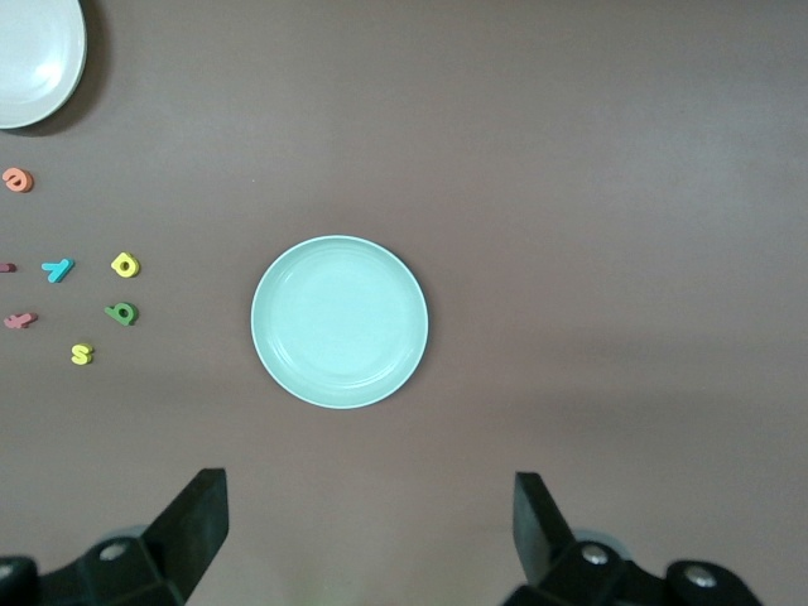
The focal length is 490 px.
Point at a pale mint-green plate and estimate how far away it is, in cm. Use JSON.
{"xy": [341, 321], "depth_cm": 56.6}
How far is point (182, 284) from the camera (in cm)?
56.9
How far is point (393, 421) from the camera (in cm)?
59.1
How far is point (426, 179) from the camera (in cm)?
53.8
